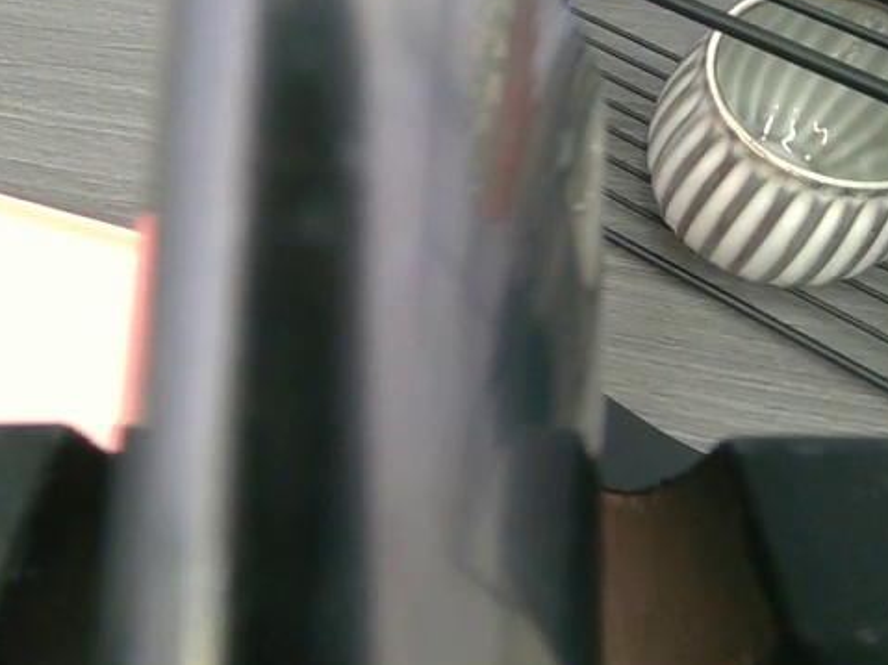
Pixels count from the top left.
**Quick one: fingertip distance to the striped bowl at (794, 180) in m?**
0.136

